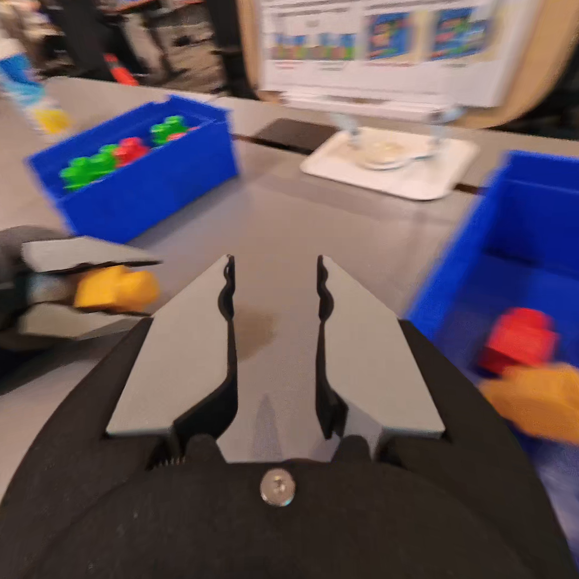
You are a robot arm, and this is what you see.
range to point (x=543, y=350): 224 mm
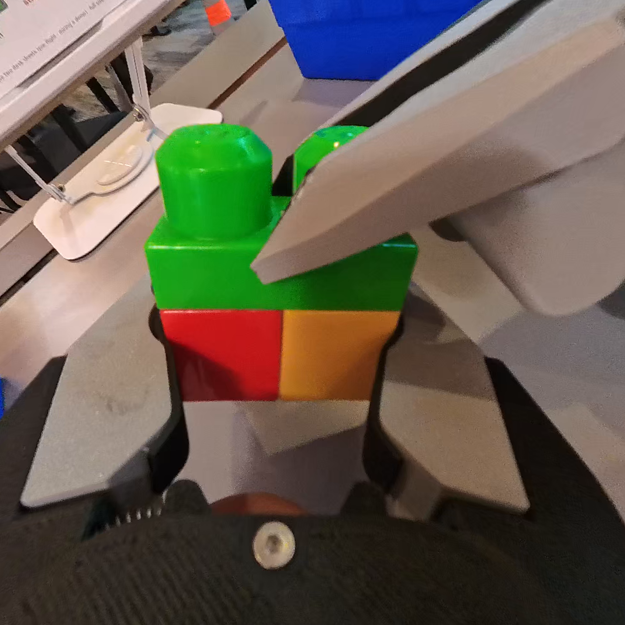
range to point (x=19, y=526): 52 mm
